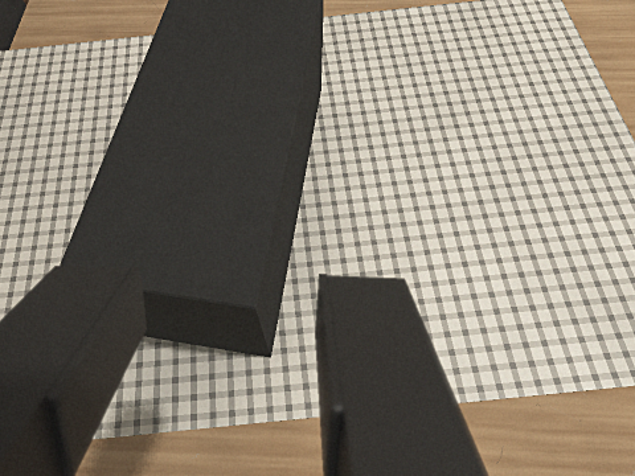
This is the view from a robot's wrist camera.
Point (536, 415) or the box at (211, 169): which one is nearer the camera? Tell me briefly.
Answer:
The box at (211, 169).
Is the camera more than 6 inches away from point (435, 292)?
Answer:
yep
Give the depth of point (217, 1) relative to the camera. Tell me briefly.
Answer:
9.9 inches or so.
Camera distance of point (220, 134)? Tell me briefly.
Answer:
I'd say 8.4 inches.
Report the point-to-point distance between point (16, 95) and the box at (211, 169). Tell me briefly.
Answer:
Somewhere around 8.4 inches.
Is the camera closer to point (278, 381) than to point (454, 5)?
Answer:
yep
